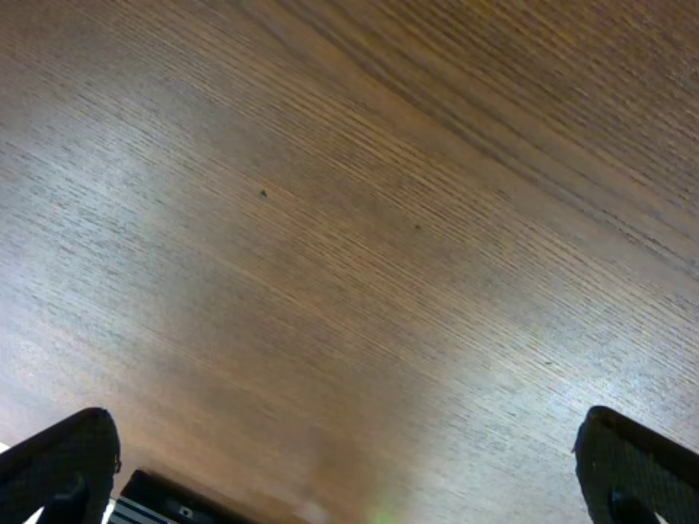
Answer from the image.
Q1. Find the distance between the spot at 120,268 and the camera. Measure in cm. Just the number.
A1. 24.2

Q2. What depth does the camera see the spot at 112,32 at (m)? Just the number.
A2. 0.179

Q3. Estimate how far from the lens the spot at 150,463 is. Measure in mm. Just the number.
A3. 337

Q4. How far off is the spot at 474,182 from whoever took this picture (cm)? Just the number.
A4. 17.9

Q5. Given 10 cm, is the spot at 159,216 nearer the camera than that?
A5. no

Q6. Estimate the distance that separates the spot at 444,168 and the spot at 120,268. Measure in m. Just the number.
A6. 0.171

